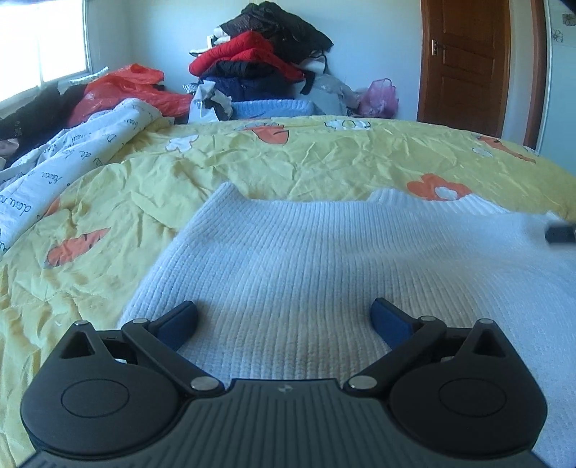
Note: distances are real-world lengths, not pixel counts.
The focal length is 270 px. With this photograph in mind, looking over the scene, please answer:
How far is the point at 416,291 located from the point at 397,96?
2.310 m

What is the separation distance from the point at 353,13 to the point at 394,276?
2.350 m

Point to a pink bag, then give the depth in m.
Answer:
(378, 97), 1.684 m

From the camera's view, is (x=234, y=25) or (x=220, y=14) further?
(x=220, y=14)

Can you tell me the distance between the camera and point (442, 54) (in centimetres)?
155.7

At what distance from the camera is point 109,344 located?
0.078m

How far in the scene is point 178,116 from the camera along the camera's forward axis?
2.240 ft

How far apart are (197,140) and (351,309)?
391mm

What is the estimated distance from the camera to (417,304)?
0.134 meters

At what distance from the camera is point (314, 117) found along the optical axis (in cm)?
58.5

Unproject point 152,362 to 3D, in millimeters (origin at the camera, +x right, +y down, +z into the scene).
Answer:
(-40, 37, 69)

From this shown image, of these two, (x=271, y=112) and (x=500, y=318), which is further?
(x=271, y=112)

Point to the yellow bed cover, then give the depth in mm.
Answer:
[324,158], 370 mm

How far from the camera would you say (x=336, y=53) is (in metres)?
1.785

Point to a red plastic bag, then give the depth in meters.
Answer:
(122, 86), 0.652 meters

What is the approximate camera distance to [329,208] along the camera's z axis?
23.1 cm

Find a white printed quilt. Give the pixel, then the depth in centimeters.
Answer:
(64, 165), 31.2 centimeters

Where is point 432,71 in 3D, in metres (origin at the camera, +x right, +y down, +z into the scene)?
(1.218, -1.393, 1.671)

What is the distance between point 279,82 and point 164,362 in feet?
5.447

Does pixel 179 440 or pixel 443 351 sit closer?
pixel 179 440

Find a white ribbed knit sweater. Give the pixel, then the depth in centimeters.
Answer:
(324, 259), 17.2 centimeters

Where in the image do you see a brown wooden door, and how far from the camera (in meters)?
[468,64], 1.541 meters

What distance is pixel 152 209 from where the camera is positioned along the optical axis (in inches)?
10.80
